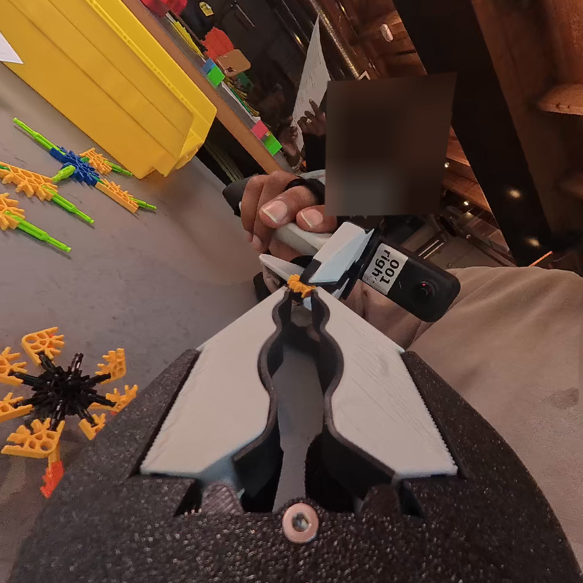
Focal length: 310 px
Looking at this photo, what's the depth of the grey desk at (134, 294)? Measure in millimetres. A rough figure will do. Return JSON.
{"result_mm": 253}
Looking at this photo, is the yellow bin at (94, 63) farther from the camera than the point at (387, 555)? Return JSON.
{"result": true}
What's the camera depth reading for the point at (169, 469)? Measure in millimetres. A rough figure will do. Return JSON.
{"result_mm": 62}
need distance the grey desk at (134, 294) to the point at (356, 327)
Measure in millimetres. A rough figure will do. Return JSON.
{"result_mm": 205}
